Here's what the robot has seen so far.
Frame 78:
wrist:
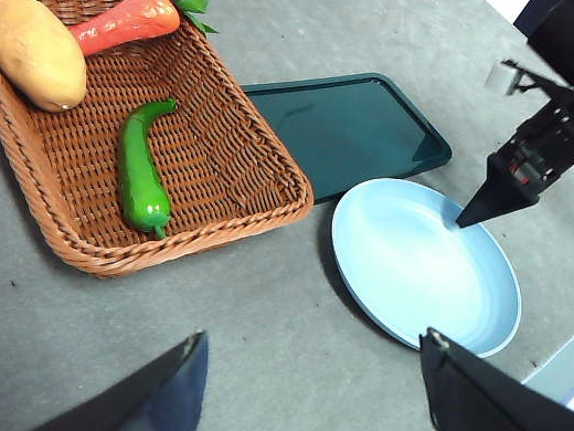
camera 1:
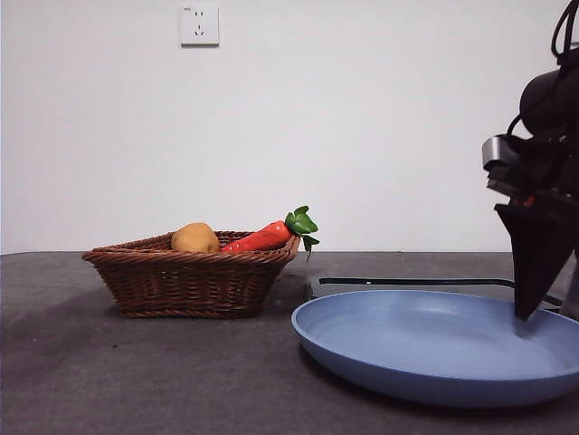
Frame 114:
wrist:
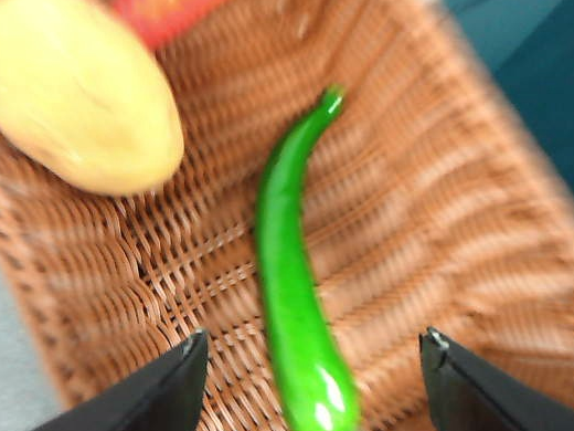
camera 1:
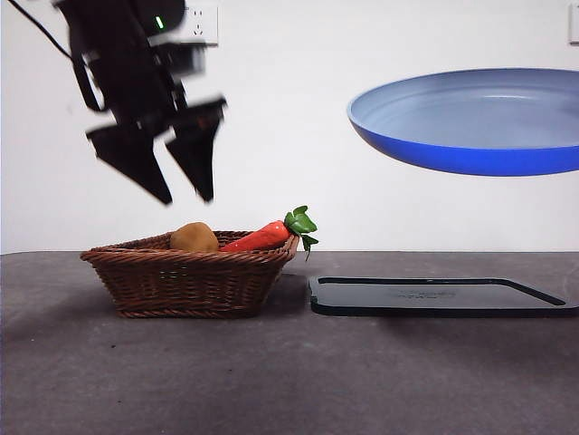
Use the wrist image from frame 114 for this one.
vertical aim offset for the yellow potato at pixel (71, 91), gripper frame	up: 6.0 centimetres
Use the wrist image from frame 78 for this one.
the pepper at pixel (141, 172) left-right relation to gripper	left
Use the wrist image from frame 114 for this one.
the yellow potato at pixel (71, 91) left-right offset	left: 9.1 centimetres
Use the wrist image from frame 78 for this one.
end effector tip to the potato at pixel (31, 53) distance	34.2 centimetres
